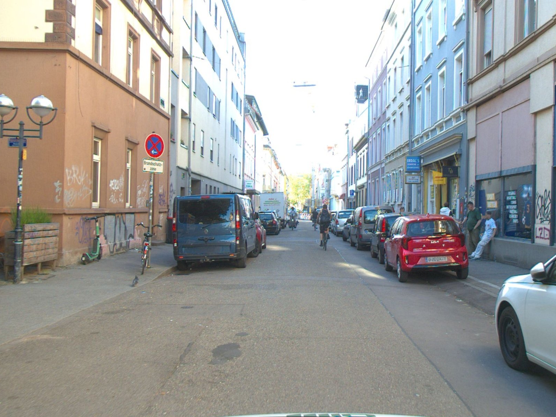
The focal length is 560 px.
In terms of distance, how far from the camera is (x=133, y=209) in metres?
19.2

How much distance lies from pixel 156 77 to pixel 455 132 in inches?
473

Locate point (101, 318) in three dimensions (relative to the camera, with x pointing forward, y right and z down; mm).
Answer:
(7847, -2431, 1450)

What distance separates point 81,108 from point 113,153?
267 cm

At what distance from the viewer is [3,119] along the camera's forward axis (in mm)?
13768

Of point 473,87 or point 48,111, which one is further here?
point 473,87

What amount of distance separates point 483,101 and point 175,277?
11.5 m

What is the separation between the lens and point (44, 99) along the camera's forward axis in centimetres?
1158

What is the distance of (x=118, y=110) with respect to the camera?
1752 cm

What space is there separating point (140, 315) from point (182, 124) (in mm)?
21203

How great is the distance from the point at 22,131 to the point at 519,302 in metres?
12.2

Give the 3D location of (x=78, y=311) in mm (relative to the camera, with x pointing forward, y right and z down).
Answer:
(8582, -2997, 1474)

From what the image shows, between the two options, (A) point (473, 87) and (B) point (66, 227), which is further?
(A) point (473, 87)

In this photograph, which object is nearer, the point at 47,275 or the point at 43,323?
the point at 43,323

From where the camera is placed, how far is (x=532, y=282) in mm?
5336

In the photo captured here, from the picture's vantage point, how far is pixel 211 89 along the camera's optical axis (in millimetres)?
35066

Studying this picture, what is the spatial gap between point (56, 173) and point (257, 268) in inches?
215

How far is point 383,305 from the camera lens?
362 inches

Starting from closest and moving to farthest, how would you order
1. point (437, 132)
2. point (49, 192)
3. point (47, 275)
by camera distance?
point (47, 275) → point (49, 192) → point (437, 132)

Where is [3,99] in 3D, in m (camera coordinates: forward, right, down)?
(11.48, -5.50, -2.09)

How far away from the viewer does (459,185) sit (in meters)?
21.1

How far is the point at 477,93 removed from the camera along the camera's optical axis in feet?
62.7

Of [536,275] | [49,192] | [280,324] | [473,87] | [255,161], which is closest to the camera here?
[536,275]
